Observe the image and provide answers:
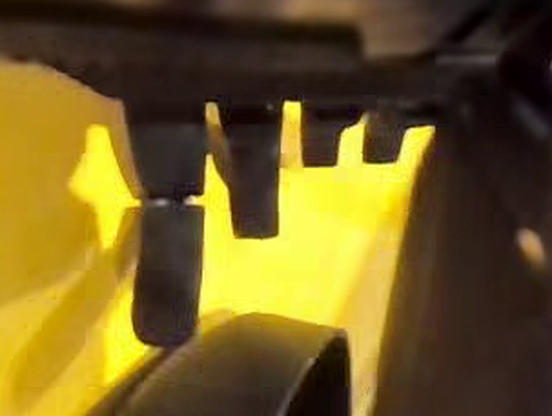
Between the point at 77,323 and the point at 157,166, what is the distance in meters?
0.043

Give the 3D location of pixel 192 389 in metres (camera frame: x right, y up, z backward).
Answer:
(-0.022, -0.048, -0.143)

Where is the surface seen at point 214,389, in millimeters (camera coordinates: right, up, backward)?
(-16, -48, -144)

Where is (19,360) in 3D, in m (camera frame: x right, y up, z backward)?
(-0.051, -0.031, -0.110)

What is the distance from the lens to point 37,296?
0.110 meters

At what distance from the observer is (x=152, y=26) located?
0.174ft

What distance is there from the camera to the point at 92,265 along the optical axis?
0.390ft

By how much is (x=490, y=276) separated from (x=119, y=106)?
0.086 meters

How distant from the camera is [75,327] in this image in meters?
0.120

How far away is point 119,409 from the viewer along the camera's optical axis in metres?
0.136

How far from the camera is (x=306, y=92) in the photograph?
0.222 ft

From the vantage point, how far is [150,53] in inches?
2.30

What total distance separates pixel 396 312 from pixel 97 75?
0.159 ft

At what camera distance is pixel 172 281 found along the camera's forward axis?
120mm

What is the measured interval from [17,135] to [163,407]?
3.01 inches

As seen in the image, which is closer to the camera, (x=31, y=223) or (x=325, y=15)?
(x=325, y=15)

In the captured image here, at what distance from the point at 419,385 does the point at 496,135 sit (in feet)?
0.101

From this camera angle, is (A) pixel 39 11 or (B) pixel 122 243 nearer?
(A) pixel 39 11

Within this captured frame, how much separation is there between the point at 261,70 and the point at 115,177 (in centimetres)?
6.6

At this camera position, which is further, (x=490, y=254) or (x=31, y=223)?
(x=31, y=223)

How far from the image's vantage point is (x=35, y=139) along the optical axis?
10.0 cm
